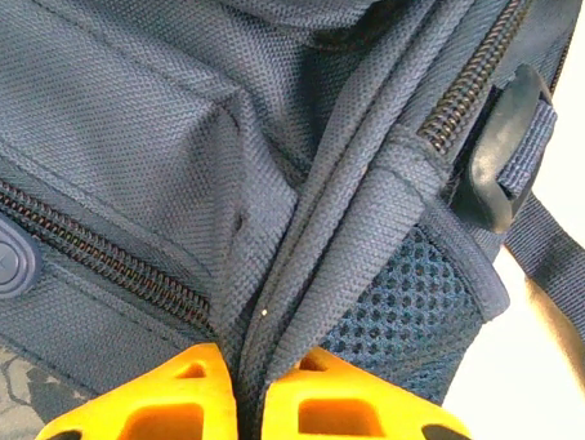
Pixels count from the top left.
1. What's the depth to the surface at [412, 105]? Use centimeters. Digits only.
8.5
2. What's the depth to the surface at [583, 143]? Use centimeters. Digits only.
23.3
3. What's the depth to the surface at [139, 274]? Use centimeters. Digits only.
11.6
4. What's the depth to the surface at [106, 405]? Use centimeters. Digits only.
6.9
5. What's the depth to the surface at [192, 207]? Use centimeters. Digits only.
10.9
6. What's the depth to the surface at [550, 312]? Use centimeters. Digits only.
21.2
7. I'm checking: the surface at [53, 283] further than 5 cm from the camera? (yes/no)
Yes
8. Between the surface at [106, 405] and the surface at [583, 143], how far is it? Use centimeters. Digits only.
23.2
